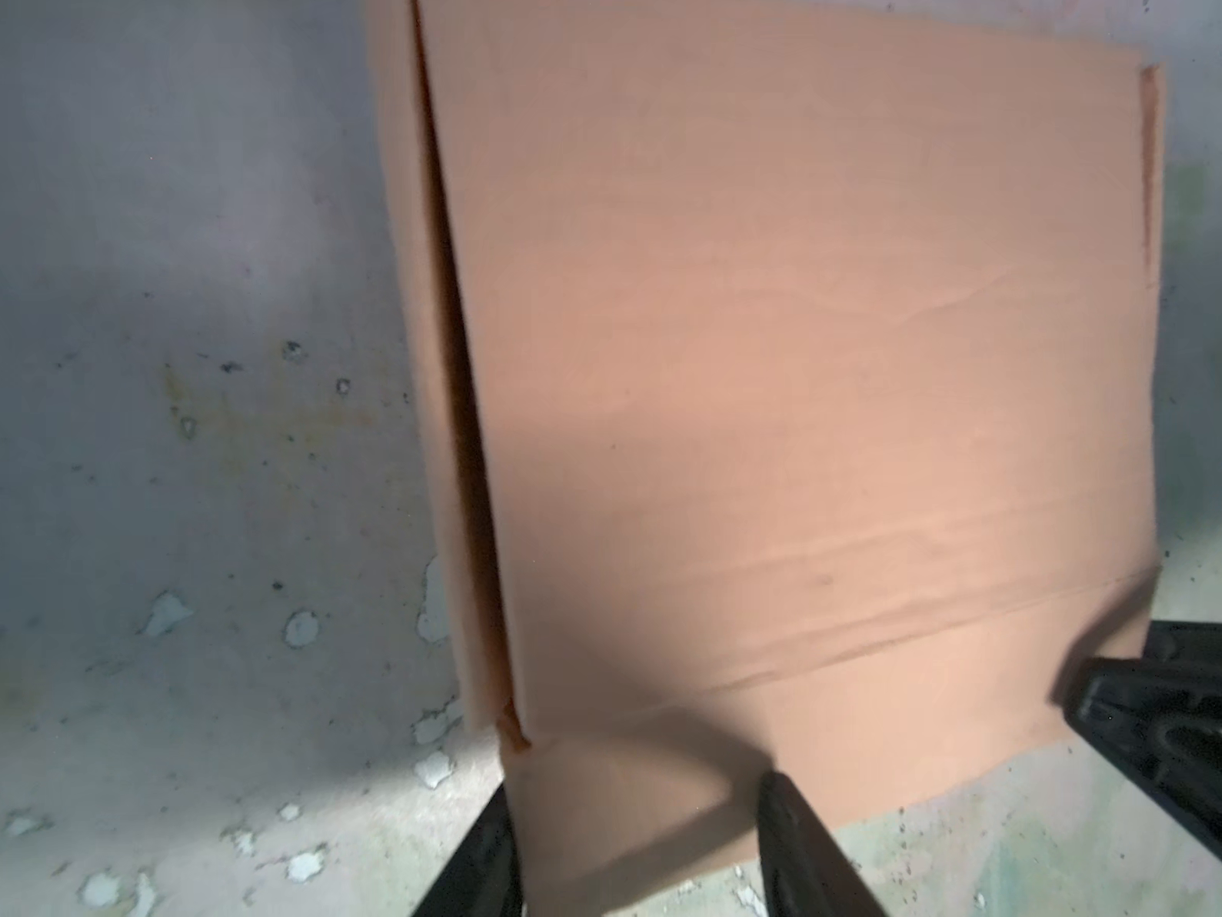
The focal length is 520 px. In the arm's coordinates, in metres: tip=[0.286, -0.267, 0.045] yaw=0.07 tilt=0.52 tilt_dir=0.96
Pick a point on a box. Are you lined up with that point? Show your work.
Box: pixel (777, 241)
Where the gripper would land: (636, 799)
Gap right in the image ~ 0.019 m
Gap up in the image ~ 0.090 m
Image right, in the arm's axes = (cos(yaw), sin(yaw)) = (cos(0.07), sin(0.07)) = (0.998, 0.070)
Image up, in the arm's axes = (-sin(yaw), cos(yaw)) = (-0.070, 0.998)
Move = gap right * image right + gap up * image up = 0.019 * (0.998, 0.070) + 0.090 * (-0.070, 0.998) = (0.013, 0.091) m
Goal = tip + move = (0.286, -0.267) + (0.013, 0.091) = (0.299, -0.176) m
Length of the move = sqrt(0.013**2 + 0.091**2) = 0.092 m
Lined up (within 0.02 m)? 0.092 >= 0.02, so no
